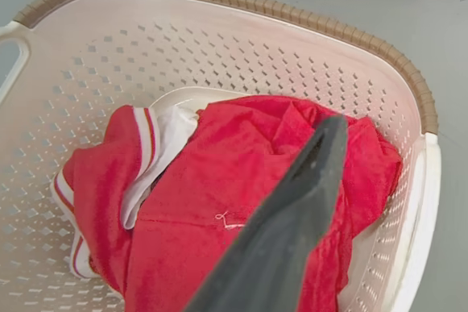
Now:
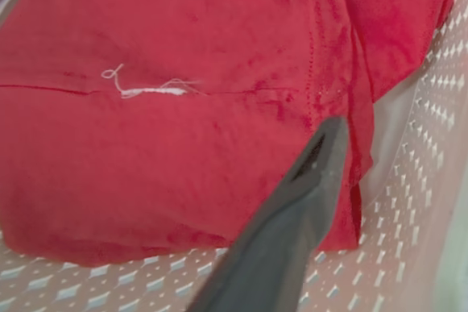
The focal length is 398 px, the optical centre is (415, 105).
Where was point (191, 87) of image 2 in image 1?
hidden
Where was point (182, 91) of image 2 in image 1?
hidden
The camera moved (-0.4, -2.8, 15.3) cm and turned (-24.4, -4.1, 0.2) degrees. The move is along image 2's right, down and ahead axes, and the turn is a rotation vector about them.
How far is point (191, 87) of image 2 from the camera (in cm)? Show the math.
In image 1: hidden, so can't triangulate
Estimated depth ≈ 17.6 cm
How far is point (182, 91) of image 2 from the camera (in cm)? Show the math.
In image 1: hidden, so can't triangulate
Estimated depth ≈ 17.4 cm
